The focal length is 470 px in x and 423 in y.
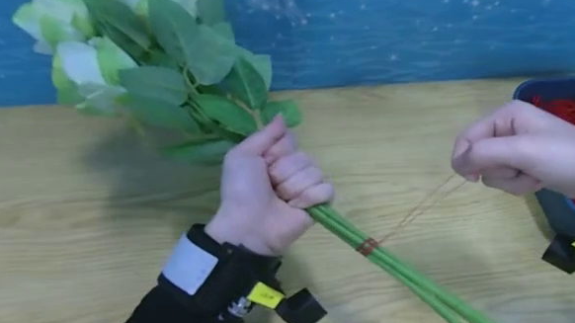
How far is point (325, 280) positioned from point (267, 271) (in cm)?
13.6

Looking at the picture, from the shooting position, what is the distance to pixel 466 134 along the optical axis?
32.6 cm

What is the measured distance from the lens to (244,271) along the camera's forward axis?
0.32 metres

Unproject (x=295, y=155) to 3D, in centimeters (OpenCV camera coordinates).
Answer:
(0.6, -0.5, 35.8)

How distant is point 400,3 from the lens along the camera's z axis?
1.761ft

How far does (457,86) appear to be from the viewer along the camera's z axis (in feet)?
2.17

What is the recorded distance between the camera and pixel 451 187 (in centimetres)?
54.5

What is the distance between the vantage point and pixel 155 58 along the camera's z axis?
0.40 metres

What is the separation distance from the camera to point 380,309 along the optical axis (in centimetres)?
43.0

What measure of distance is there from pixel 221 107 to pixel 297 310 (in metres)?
0.18

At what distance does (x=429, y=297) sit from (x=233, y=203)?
15.5 centimetres

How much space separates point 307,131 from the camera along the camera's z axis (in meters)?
0.62

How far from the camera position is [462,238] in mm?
482

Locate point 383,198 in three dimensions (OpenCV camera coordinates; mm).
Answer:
(110, 46, 534)

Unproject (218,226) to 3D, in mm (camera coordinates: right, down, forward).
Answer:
(-47, 49, 325)
